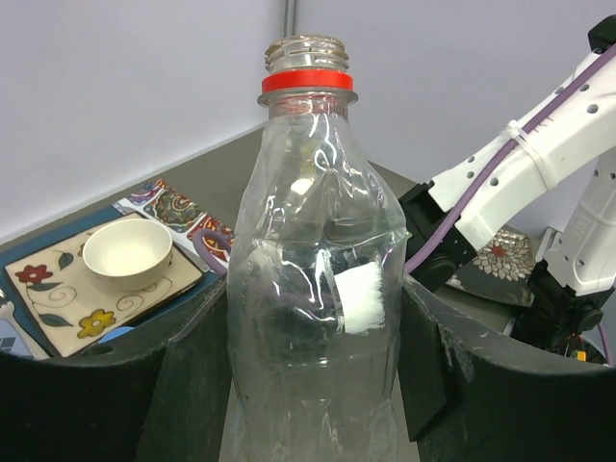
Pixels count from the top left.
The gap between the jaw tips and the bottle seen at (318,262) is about 48 millimeters.
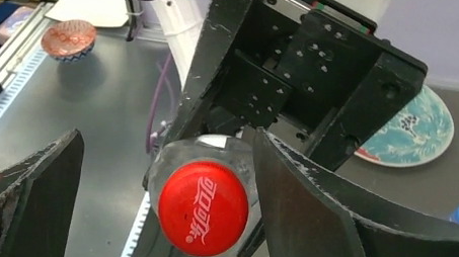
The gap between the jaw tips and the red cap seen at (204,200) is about 31 millimeters.
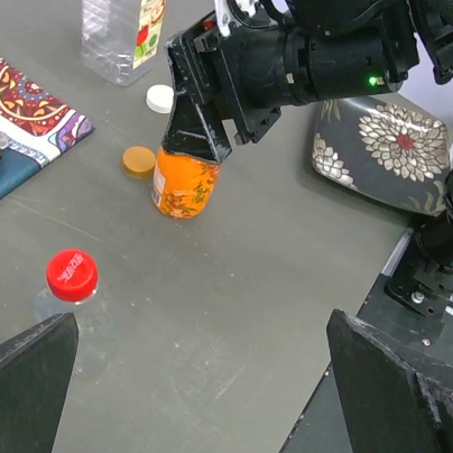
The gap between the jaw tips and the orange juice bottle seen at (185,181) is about 302 millimeters.
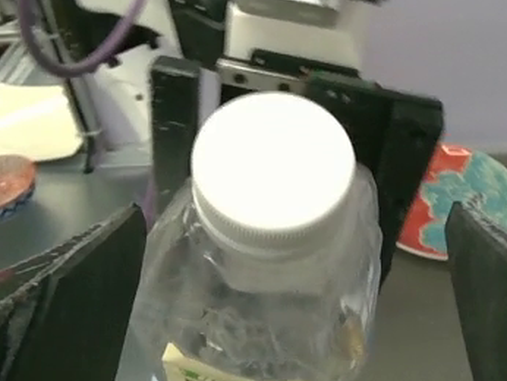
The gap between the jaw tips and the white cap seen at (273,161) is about 18 millimeters.
